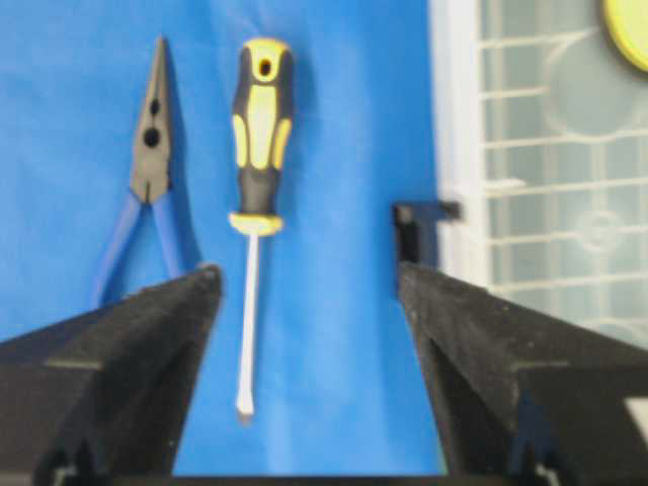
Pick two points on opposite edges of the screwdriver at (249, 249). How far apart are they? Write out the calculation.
Real span ~ 16.8 cm
Opposite edges: (236, 397), (269, 37)
Span in the image = sqrt((269 - 236)**2 + (397 - 37)**2) = 362 px
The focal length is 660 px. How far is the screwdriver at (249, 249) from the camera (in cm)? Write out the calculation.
Depth = focal length * real span / span in the image = 660 * 16.8 / 362 = 30.6 cm
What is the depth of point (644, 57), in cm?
29.4
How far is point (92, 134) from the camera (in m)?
0.306
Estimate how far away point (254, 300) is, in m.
0.310
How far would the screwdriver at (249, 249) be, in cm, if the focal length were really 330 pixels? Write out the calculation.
Depth = focal length * real span / span in the image = 330 * 16.8 / 362 = 15.3 cm
